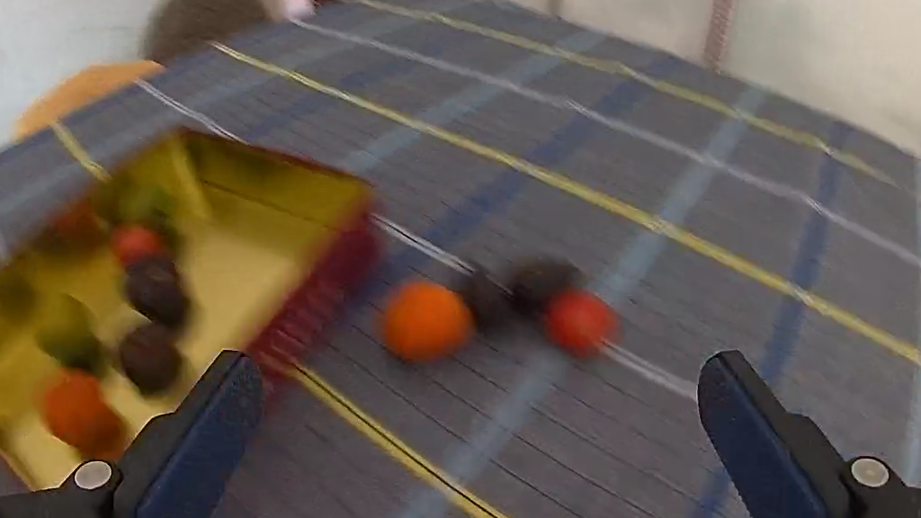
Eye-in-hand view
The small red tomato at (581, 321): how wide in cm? 3.4
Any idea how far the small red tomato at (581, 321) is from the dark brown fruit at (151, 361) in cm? 21.4
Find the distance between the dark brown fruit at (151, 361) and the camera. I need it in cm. 22.9
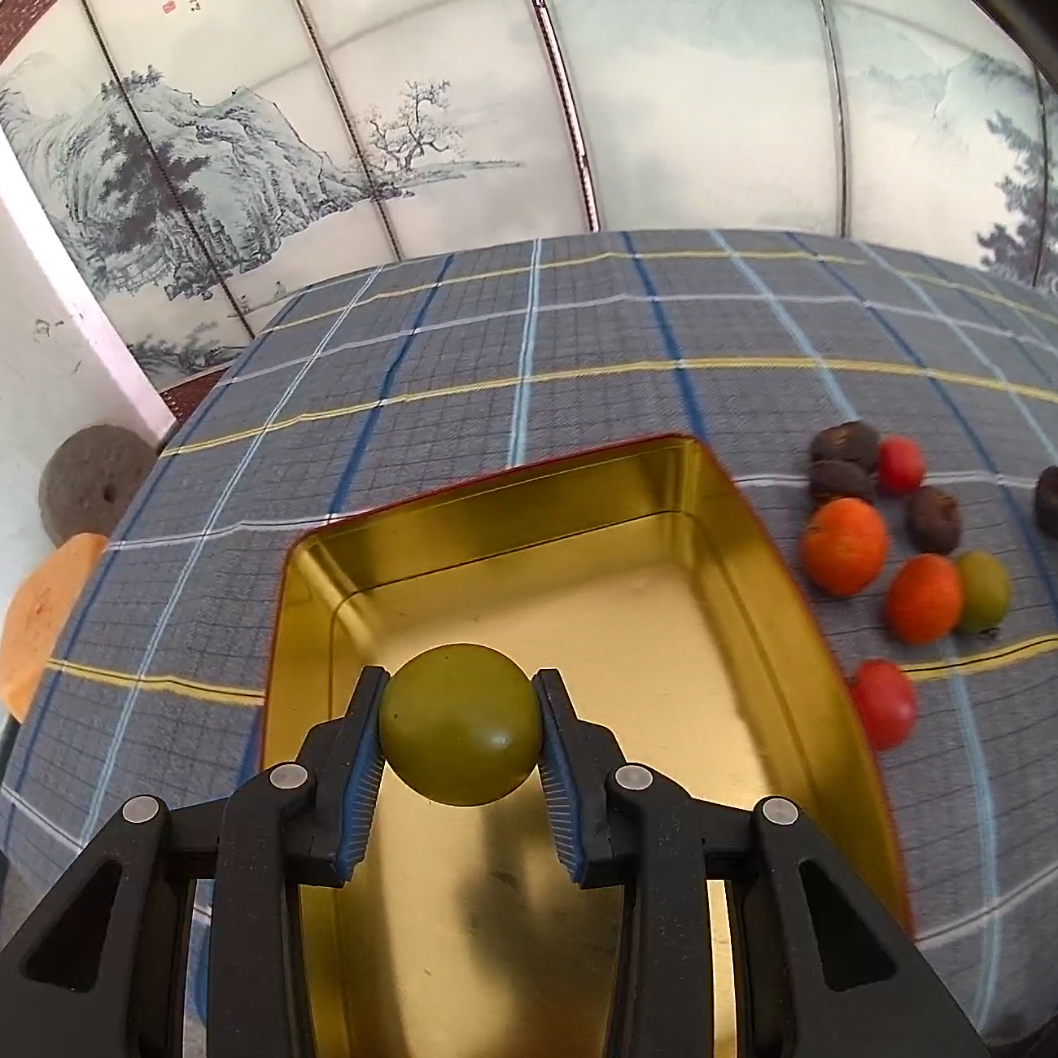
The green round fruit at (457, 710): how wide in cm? 3.3
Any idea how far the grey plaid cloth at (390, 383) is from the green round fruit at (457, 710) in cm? 31.0
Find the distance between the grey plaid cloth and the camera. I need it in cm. 35.7
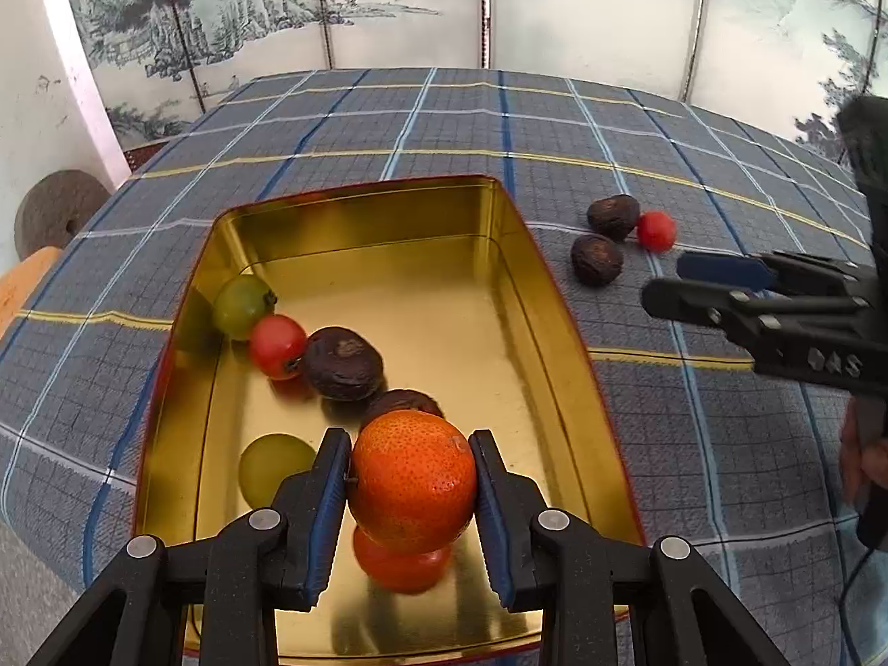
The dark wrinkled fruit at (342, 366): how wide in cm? 3.7
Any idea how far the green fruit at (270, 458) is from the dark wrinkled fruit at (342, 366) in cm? 5.3
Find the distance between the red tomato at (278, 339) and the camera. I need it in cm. 19.2
